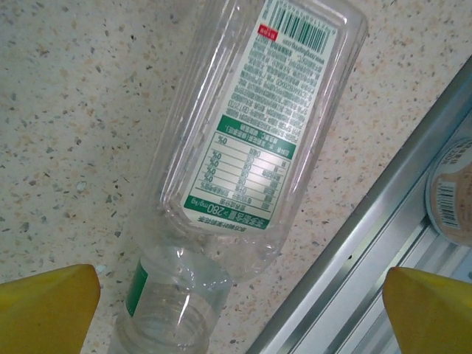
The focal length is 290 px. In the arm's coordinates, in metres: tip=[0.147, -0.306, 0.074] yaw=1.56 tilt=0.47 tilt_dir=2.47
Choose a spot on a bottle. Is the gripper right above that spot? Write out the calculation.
Bottle: at (271, 62)
Where the gripper would land: (206, 231)
Offset right in the image ≈ 0.009 m
Offset up in the image ≈ 0.069 m
Image right, in the arm's axes = (cos(yaw), sin(yaw)) = (cos(1.56), sin(1.56)) = (0.011, 1.000)
Image up, in the arm's axes = (-sin(yaw), cos(yaw)) = (-1.000, 0.011)
Move = offset right × image right + offset up × image up = 0.009 × (0.011, 1.000) + 0.069 × (-1.000, 0.011) = (-0.069, 0.010) m
Goal = tip + move = (0.147, -0.306) + (-0.069, 0.010) = (0.078, -0.296) m
Length of the move = √((-0.069)² + 0.010²) = 0.070 m
Lined up (within 0.02 m)? 0.070 ≥ 0.02, so no
